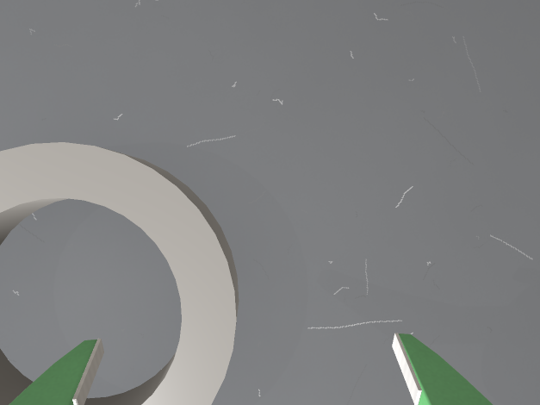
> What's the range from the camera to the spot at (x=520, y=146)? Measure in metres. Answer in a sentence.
The distance from the camera to the spot at (x=520, y=146) is 0.163 metres.
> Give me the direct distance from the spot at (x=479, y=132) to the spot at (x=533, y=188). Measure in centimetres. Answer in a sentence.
The segment joining the spot at (x=479, y=132) and the spot at (x=533, y=188) has a length of 3.1 centimetres.
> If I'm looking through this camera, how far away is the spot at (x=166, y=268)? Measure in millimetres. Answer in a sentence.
The distance between the lens and the spot at (x=166, y=268) is 160 millimetres.
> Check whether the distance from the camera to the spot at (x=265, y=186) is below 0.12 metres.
no
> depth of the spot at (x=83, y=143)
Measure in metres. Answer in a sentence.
The range from the camera to the spot at (x=83, y=143) is 0.157 metres.
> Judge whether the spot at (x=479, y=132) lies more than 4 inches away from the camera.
yes
